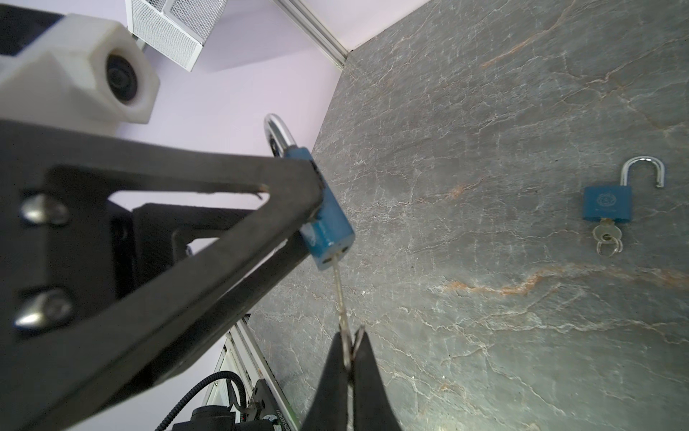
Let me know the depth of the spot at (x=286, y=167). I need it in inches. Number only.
3.0
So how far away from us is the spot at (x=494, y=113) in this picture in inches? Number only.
11.2
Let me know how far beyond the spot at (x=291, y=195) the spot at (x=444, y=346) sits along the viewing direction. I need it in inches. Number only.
6.5
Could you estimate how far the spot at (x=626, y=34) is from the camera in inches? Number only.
8.5
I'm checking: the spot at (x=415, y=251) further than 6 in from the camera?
yes
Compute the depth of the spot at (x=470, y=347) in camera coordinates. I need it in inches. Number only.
8.7
